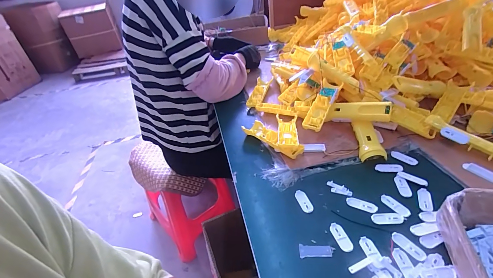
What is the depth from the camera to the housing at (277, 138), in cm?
60.3
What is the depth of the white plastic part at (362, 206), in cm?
46.2
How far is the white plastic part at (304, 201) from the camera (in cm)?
48.0
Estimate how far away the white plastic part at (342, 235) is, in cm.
41.7
